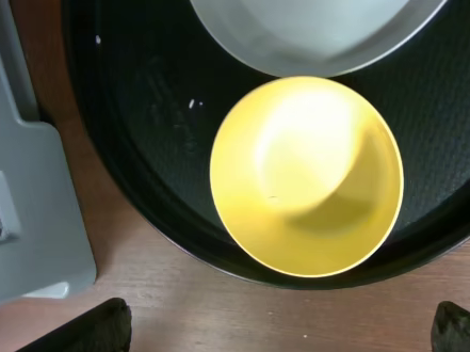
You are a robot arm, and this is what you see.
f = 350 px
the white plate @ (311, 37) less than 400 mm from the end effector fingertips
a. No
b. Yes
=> b
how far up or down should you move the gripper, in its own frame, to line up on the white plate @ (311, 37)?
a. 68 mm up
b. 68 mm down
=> a
